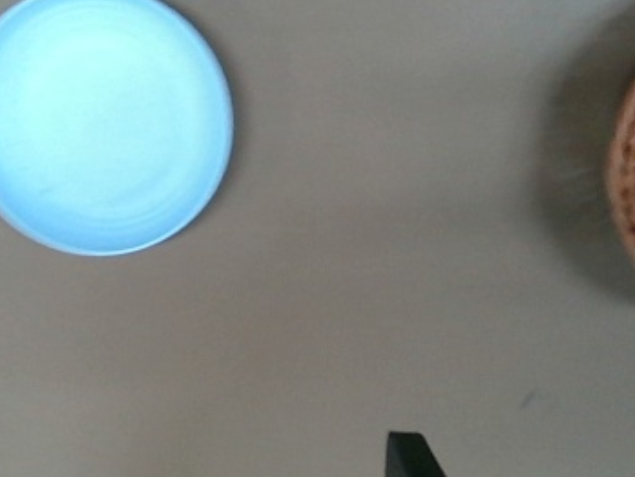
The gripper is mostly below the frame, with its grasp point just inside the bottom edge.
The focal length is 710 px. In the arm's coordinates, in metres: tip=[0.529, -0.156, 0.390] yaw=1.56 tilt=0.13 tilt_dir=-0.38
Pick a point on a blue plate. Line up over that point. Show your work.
Blue plate: pixel (95, 101)
Going straight down, the gripper lands at: (231, 178)
Offset right in the picture ~ -0.101 m
Offset up in the picture ~ 0.062 m
Picture right, in the arm's axes = (cos(yaw), sin(yaw)) = (cos(1.56), sin(1.56)) = (0.011, 1.000)
Picture up, in the arm's axes = (-sin(yaw), cos(yaw)) = (-1.000, 0.011)
Move = offset right * picture right + offset up * picture up = -0.101 * (0.011, 1.000) + 0.062 * (-1.000, 0.011) = (-0.063, -0.100) m
Target = tip + move = (0.529, -0.156) + (-0.063, -0.100) = (0.466, -0.256) m
Length of the move = sqrt((-0.063)**2 + (-0.100)**2) = 0.118 m
Lined up already (within 0.02 m)? 0.118 >= 0.02, so no
